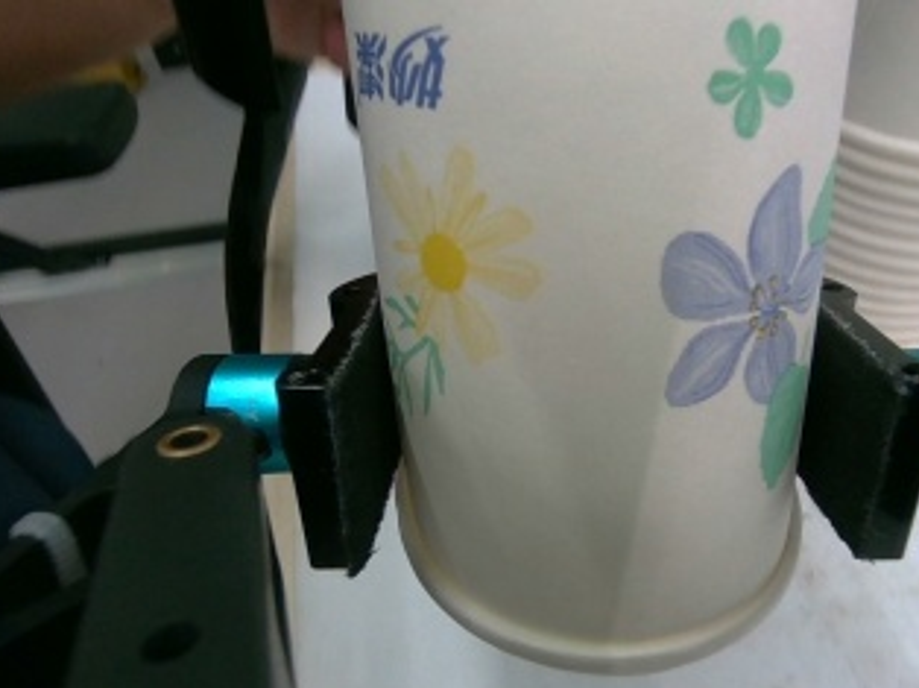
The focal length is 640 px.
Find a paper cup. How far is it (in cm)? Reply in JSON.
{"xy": [601, 136], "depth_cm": 6.3}
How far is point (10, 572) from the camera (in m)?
0.063
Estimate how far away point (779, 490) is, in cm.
8.9
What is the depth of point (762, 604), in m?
0.094
